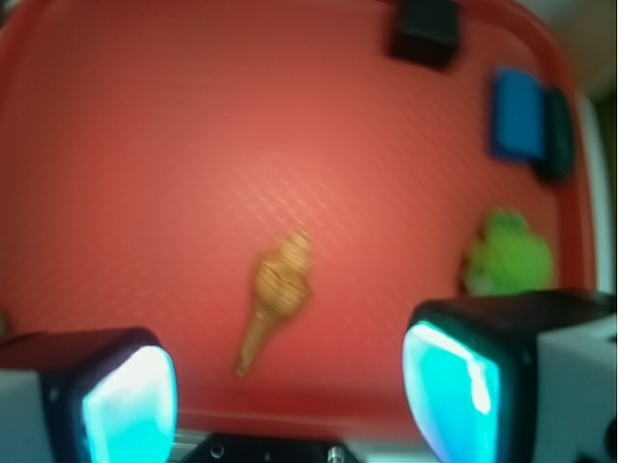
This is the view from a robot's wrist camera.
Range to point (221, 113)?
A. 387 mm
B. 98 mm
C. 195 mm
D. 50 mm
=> C
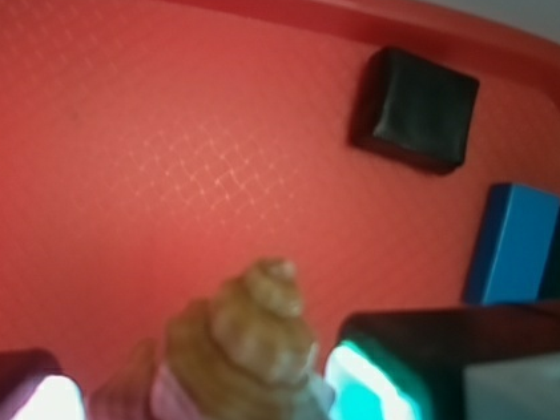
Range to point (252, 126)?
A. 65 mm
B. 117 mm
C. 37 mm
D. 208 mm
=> D
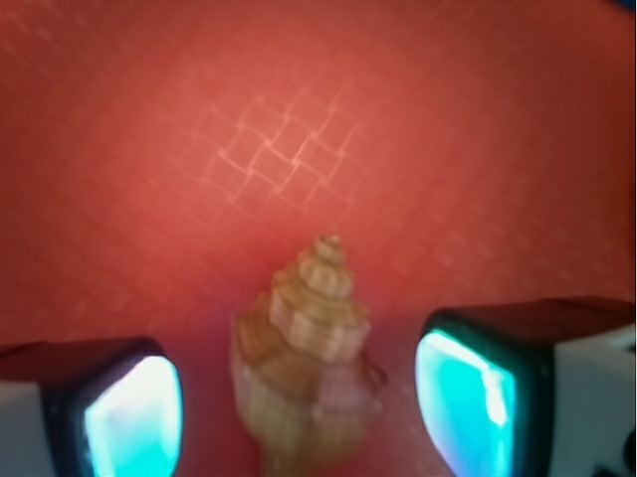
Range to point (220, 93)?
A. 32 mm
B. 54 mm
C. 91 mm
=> C
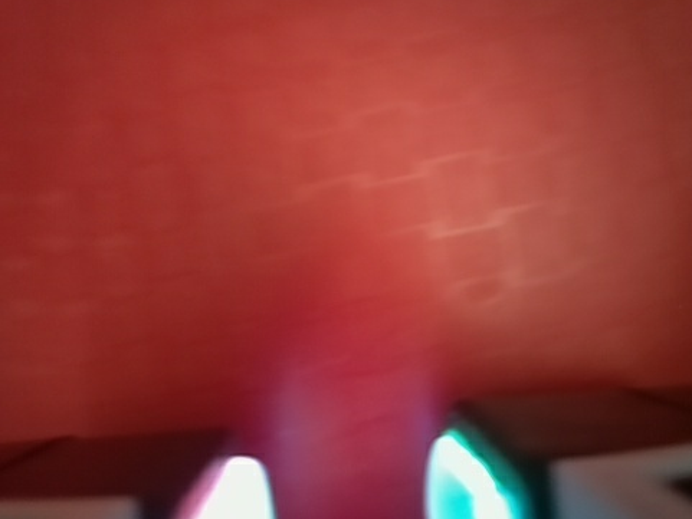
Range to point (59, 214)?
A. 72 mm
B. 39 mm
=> A
